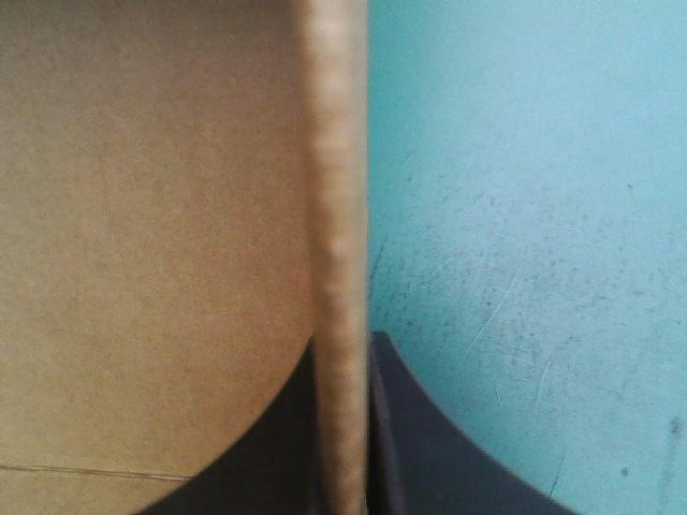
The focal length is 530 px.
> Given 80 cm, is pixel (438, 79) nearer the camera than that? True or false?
true
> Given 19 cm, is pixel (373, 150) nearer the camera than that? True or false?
false
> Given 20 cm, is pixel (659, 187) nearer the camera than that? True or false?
false
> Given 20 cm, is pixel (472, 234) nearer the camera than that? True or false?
false
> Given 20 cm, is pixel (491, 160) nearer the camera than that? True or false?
false
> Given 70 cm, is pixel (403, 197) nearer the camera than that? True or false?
true
